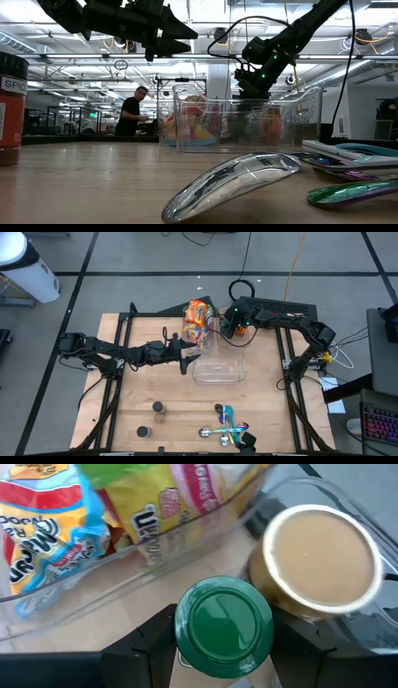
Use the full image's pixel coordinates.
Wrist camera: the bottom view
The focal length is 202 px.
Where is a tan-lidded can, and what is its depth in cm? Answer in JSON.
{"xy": [320, 557], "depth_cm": 9.8}
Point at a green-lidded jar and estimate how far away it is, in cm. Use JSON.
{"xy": [225, 627], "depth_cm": 8.5}
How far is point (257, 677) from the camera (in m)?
0.18
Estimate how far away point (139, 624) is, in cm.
19.6
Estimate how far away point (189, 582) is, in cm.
21.1
